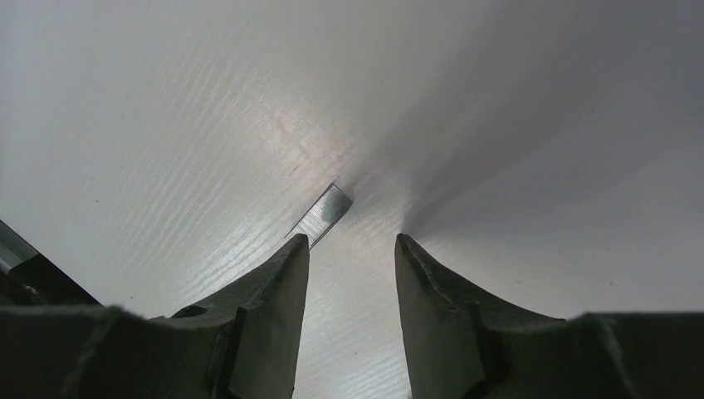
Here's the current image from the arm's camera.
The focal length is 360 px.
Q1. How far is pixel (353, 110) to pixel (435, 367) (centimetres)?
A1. 9.3cm

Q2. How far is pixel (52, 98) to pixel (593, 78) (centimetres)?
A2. 23.3cm

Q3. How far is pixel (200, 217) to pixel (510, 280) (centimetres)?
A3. 14.9cm

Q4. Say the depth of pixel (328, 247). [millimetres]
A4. 167mm

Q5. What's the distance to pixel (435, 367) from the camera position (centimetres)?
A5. 7.6cm

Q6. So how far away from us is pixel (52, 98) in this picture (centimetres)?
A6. 17.5cm

